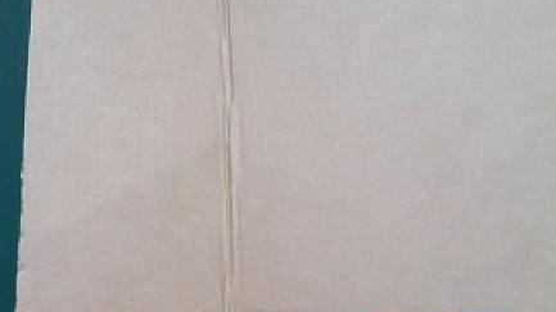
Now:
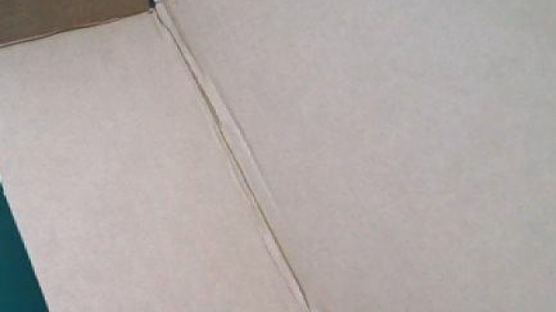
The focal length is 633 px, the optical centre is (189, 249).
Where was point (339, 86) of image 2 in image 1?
[311, 178]
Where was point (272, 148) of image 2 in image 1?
[251, 233]
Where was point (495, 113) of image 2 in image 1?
[452, 204]
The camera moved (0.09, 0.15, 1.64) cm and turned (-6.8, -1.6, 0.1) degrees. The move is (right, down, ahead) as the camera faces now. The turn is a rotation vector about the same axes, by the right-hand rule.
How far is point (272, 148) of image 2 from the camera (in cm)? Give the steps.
Same point in image 1: (251, 233)
Lens distortion: small
Corrected for the turn = (251, 233) rotated by (6.8, 1.6, -0.1) degrees = (270, 157)
Disparity in y = 157 - 148 = 9 px, too small to triangulate
Estimated depth: about 28.1 cm
